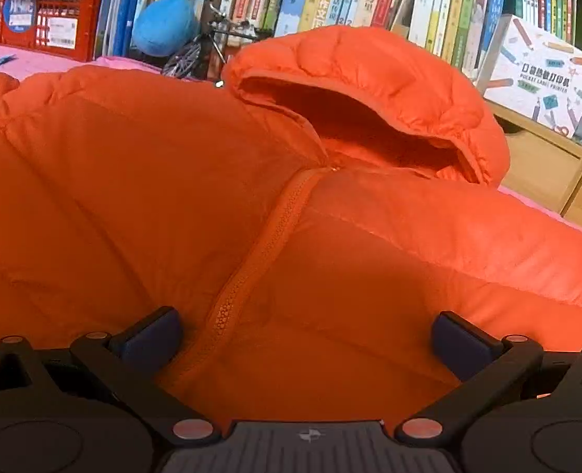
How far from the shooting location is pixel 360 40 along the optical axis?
1.004 ft

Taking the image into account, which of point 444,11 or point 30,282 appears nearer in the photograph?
point 30,282

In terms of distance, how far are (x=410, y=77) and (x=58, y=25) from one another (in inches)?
18.01

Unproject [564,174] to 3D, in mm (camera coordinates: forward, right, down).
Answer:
(334, 286, -63)

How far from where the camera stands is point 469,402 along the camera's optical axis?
6.2cm

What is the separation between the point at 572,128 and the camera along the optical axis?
1.032 feet

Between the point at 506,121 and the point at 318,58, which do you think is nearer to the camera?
the point at 318,58

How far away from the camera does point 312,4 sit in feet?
1.257

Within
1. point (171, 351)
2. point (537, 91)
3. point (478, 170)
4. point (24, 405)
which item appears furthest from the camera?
point (537, 91)

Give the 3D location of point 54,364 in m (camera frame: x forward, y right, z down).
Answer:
(0.075, -0.055, 0.030)

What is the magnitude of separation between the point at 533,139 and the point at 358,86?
20.4 centimetres

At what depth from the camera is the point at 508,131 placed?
0.340 meters

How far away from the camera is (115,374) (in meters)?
0.072

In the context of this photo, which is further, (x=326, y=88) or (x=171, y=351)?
(x=326, y=88)

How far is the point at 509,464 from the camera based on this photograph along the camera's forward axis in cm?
4.3

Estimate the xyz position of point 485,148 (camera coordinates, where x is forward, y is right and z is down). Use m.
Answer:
(0.264, 0.147, -0.066)

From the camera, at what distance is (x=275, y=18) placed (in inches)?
15.78

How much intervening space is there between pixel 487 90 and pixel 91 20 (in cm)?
46.6

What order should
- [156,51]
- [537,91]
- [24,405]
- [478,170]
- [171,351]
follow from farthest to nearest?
[156,51] > [537,91] > [478,170] > [171,351] > [24,405]

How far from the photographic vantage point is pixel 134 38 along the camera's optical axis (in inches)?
14.75

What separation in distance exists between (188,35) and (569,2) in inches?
17.35

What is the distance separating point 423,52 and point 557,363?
11.78 inches

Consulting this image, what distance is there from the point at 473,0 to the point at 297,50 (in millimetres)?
234
